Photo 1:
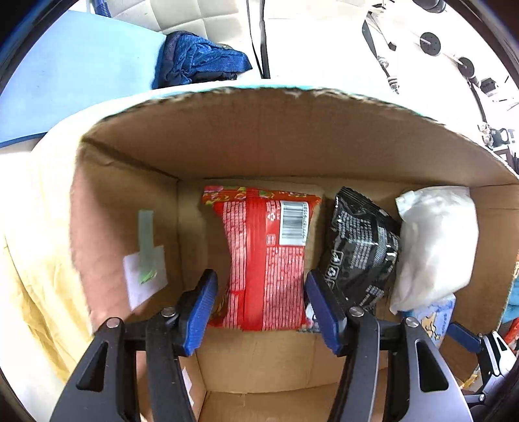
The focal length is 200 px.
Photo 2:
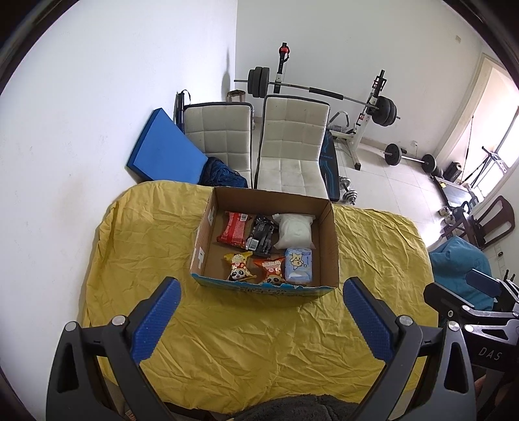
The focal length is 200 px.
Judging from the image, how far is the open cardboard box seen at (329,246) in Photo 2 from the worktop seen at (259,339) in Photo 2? Around 29.9 cm
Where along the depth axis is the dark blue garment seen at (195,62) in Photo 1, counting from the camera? Around 37.4 cm
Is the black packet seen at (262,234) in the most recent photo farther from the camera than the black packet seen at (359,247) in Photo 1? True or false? True
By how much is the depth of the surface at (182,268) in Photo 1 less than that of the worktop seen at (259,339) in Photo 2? 27.2 cm
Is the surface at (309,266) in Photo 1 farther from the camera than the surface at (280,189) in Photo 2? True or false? False
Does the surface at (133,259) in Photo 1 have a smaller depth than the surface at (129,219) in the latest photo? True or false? True
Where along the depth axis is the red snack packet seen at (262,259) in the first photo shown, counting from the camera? Around 11.6 cm
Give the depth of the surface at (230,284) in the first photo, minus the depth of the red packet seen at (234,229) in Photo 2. -41.6 cm
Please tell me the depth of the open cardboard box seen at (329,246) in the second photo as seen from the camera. Around 49.4 cm
